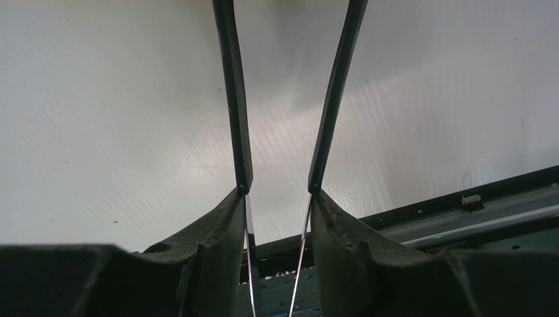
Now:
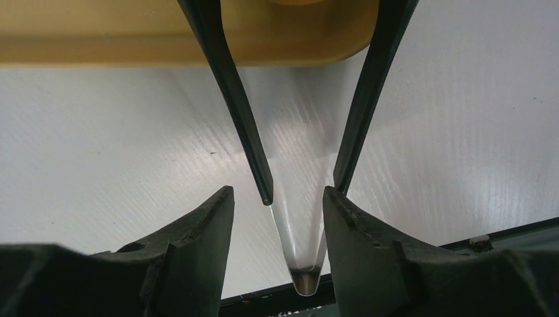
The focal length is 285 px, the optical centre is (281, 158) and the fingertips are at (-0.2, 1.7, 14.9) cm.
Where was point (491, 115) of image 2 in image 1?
[475, 57]
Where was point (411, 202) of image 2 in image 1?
[403, 147]
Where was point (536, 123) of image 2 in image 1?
[517, 65]
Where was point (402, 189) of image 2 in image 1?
[394, 133]
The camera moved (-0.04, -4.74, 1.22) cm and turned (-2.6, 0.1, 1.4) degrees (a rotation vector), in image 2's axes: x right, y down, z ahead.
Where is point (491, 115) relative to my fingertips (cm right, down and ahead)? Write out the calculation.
In image 1: (475, 57)
Lens distortion: small
Corrected for the turn = (475, 57) rotated by (2.6, -0.1, -1.4) degrees = (475, 38)
Shift in y = 38 - 115 = -77 px
Pixels from centre = 38 - 158 = -120 px
Depth = (focal length · move down - pixels from centre · move ahead) / shift = (285 · (-4.74) - (-120) · 1.22) / (-77) = (-1350.9 - (-146.4)) / (-77) = -1204.5 / (-77) = 15.6 cm
Right of the camera = (x - centre x) · depth / focal length = (491 - 281) · 15.6 / 285 = 11.5 cm
Down from the camera = (y - centre y) · depth / focal length = (115 - 158) · 15.6 / 285 = -2.4 cm
Offset = (right, down, depth) - fingertips = (11.5, -2.4, 15.6) - (-0.2, 1.7, 14.9) = (11.7, -4.1, 0.7) cm
Between the fingers? no
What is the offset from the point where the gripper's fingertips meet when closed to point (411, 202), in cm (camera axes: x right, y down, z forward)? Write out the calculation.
In image 1: (403, 147)
Lens distortion: small
Corrected for the turn = (403, 147) rotated by (2.6, -0.1, -1.4) degrees = (402, 131)
Shift in y = 131 - 202 = -71 px
Pixels from centre = 131 - 158 = -27 px
Depth = (focal length · move down - pixels from centre · move ahead) / shift = (285 · (-4.74) - (-27) · 1.22) / (-71) = (-1350.9 - (-32.94)) / (-71) = -1317.96 / (-71) = 18.6 cm
Right of the camera = (x - centre x) · depth / focal length = (411 - 281) · 18.6 / 285 = 8.5 cm
Down from the camera = (y - centre y) · depth / focal length = (202 - 158) · 18.6 / 285 = 2.9 cm
Offset = (right, down, depth) - fingertips = (8.5, 2.9, 18.6) - (-0.2, 1.7, 14.9) = (8.7, 1.2, 3.7) cm
Between the fingers? no
